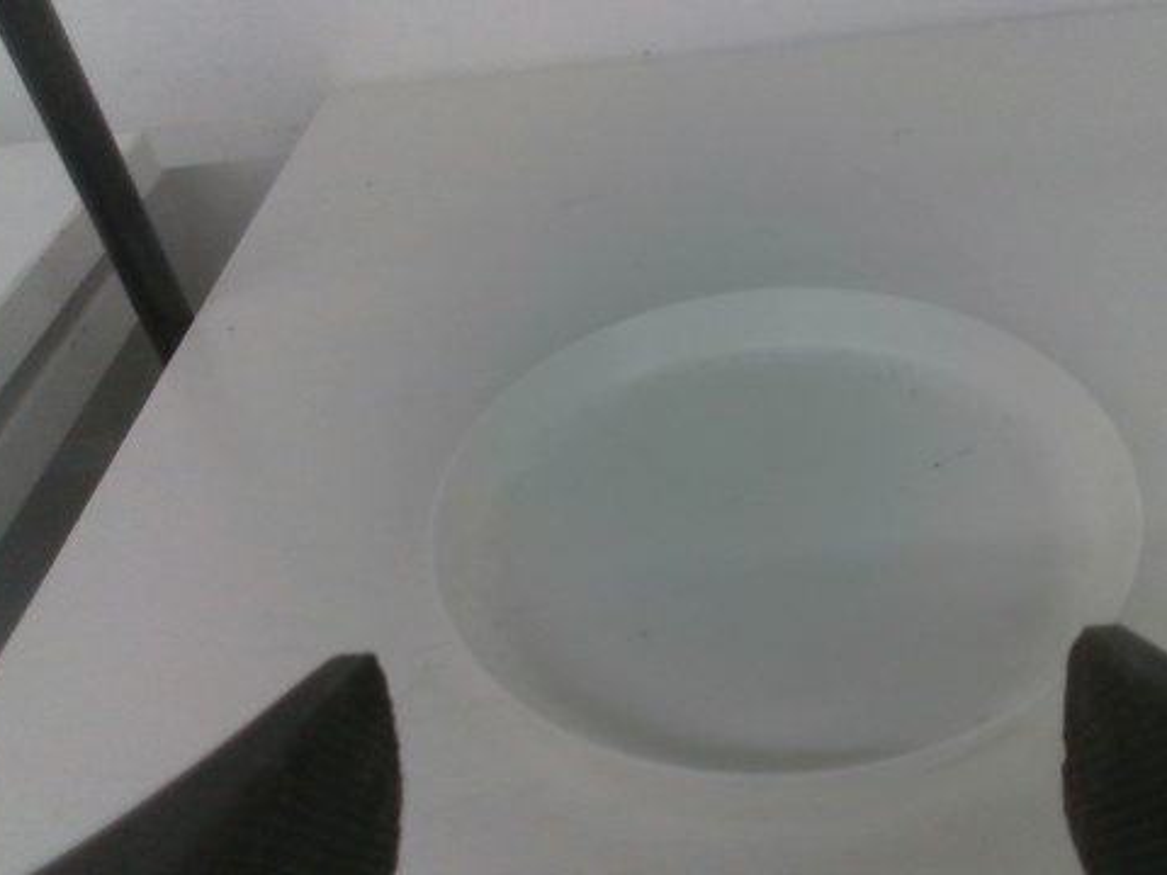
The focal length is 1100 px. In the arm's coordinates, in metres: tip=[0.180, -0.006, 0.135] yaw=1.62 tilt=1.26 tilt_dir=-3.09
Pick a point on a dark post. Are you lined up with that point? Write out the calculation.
Dark post: pixel (91, 168)
Spot straight below the gripper: below the picture
Offset right in the picture ≈ -0.217 m
Offset up in the picture ≈ 0.291 m
Picture right, in the arm's axes = (cos(yaw), sin(yaw)) = (cos(1.62), sin(1.62)) = (-0.049, 0.999)
Picture up, in the arm's axes = (-sin(yaw), cos(yaw)) = (-0.999, -0.049)
Move = offset right × picture right + offset up × picture up = -0.217 × (-0.049, 0.999) + 0.291 × (-0.999, -0.049) = (-0.280, -0.231) m
New position = tip + move = (0.180, -0.006) + (-0.280, -0.231) = (-0.100, -0.237) m
Distance to move = √((-0.280)² + (-0.231)²) = 0.363 m
Lined up (within 0.02 m)? 0.363 ≥ 0.02, so no
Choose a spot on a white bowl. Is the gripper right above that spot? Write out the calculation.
White bowl: pixel (791, 526)
Spot straight below the gripper: below the picture
Offset right in the picture ≈ 0.016 m
Offset up in the picture ≈ 0.150 m
Picture right, in the arm's axes = (cos(yaw), sin(yaw)) = (cos(1.62), sin(1.62)) = (-0.049, 0.999)
Picture up, in the arm's axes = (-sin(yaw), cos(yaw)) = (-0.999, -0.049)
Move = offset right × picture right + offset up × picture up = 0.016 × (-0.049, 0.999) + 0.150 × (-0.999, -0.049) = (-0.151, 0.009) m
New position = tip + move = (0.180, -0.006) + (-0.151, 0.009) = (0.029, 0.003) m
Distance to move = √((-0.151)² + 0.009²) = 0.151 m
Lined up (within 0.02 m)? 0.151 ≥ 0.02, so no
